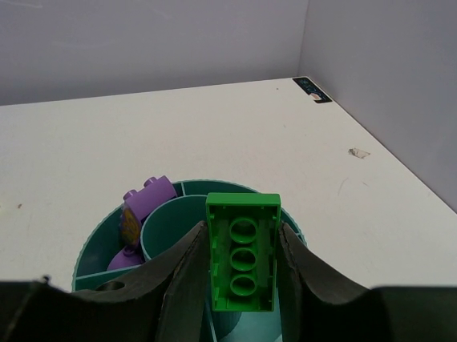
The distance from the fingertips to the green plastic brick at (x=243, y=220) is 1.1 cm.
